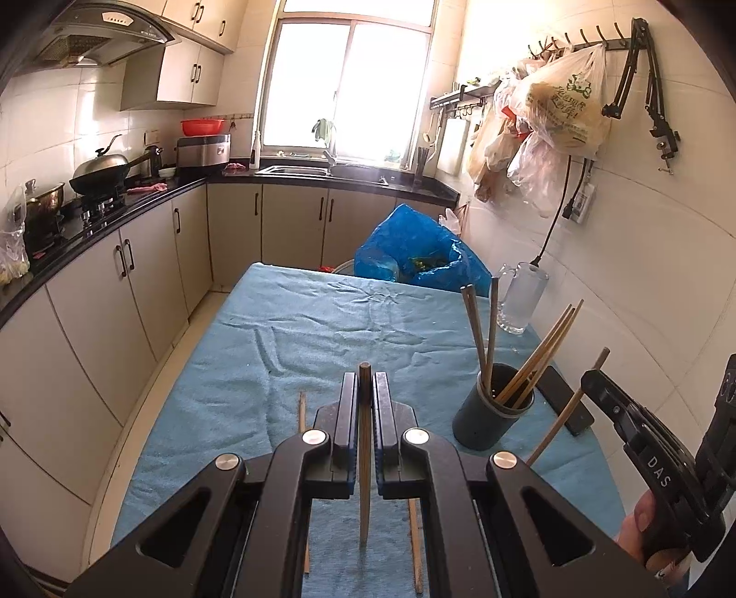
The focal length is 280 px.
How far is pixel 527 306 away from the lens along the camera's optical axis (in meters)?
0.560

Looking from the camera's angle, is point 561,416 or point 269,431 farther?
point 269,431

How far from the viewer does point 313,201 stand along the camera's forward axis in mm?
1441

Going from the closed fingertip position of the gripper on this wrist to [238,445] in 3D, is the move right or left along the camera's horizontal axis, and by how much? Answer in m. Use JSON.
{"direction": "left", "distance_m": 0.151}

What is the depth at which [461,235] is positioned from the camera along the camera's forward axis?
1.378m

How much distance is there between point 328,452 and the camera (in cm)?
7.1

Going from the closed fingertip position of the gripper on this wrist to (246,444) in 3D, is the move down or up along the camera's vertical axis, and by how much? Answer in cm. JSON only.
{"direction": "down", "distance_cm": 12.9}

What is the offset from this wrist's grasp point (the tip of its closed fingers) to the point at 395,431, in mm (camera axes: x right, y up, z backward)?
(9, -2, 53)

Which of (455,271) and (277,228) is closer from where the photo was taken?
(455,271)

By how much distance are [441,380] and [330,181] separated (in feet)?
4.171

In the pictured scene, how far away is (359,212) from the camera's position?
1.490 m

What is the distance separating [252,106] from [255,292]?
1800 mm

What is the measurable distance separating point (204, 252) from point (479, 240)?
152.8 cm

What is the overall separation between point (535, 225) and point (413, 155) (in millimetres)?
1325

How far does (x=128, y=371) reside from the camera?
0.843 metres

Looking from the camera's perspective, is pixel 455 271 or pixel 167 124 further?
pixel 167 124

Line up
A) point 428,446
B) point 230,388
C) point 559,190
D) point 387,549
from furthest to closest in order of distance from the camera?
1. point 559,190
2. point 230,388
3. point 387,549
4. point 428,446

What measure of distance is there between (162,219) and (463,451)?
1.366 m

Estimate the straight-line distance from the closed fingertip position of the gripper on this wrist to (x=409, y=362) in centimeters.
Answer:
34.6

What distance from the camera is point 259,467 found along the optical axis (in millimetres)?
62

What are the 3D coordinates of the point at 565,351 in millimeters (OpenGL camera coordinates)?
(535, -116, -612)

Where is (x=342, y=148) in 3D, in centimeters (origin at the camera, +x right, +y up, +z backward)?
(-16.5, 117.0, -184.2)

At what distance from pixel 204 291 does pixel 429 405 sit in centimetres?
165.7

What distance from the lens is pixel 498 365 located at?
1.119 ft

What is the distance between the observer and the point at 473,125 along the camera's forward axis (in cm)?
120.2

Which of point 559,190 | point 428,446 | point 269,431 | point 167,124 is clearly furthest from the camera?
point 167,124

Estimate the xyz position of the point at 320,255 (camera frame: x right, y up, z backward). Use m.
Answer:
(-0.259, 0.305, -1.628)
